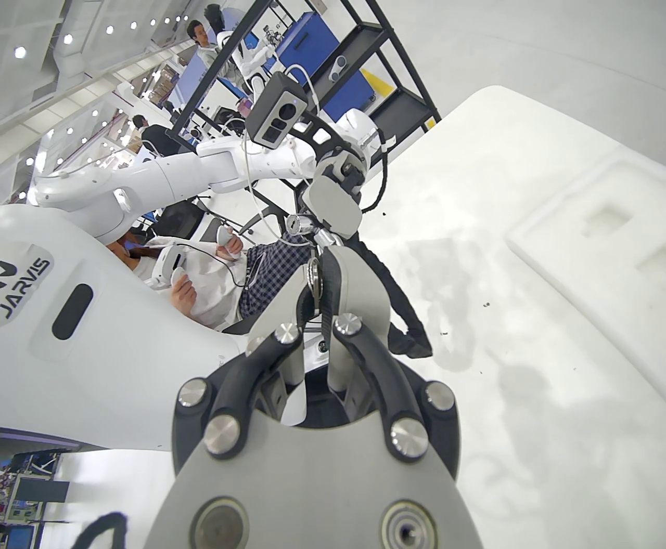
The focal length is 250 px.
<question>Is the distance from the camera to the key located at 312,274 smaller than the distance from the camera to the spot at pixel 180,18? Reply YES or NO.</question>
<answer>YES</answer>
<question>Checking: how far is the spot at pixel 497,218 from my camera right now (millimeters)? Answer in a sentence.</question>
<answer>From the lens, the spot at pixel 497,218 is about 433 mm away.</answer>
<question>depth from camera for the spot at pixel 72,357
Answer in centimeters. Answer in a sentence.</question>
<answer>From the viewpoint of this photo, the spot at pixel 72,357 is 27.0 cm away.</answer>
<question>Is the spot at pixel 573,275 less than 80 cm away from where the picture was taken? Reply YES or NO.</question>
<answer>YES</answer>
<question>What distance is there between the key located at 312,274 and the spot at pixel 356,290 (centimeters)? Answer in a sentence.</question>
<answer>Measured point to point, the key located at 312,274 and the spot at pixel 356,290 are 2.4 cm apart.</answer>
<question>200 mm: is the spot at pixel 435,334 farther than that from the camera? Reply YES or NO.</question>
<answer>YES</answer>
